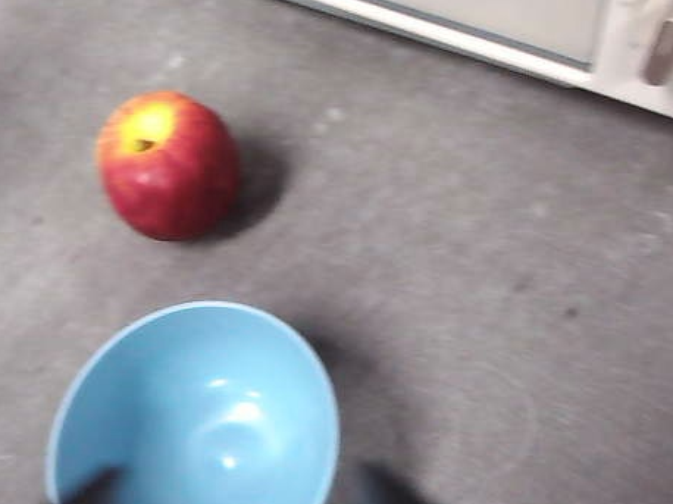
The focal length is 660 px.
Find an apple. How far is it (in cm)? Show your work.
Location: (166, 150)
Opposite edges: (131, 98), (206, 231)
Apparent size = sqrt((206 - 131)^2 + (231 - 98)^2) = 153 px
Actual size ≈ 7.8 cm
Depth = focal length * actual size / apparent size = 660 * 7.8 / 153 = 33.6 cm
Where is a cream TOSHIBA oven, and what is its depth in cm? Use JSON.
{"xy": [614, 36], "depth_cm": 27.1}
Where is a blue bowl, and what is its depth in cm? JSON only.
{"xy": [209, 400], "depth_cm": 31.3}
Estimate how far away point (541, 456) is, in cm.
27.1
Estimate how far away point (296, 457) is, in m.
0.288
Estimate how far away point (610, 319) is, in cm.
28.6
